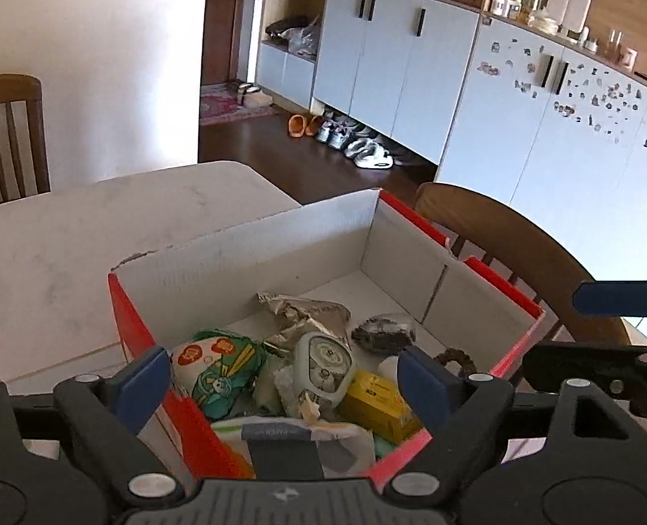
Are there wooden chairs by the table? Yes, there are wooden chairs by the table.
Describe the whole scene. An open cardboard box with red edges sits on a pale table, holding a jumble of packets, wrappers and other small items. Wooden chairs stand around the table, and white cabinets with shoes beneath them line the far side of the room. Dark gripper parts with blue pads show along the bottom and right of the view.
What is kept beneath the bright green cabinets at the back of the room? The cabinets are white; shoes are beneath them.
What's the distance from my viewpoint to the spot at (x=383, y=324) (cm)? 41.2 centimetres
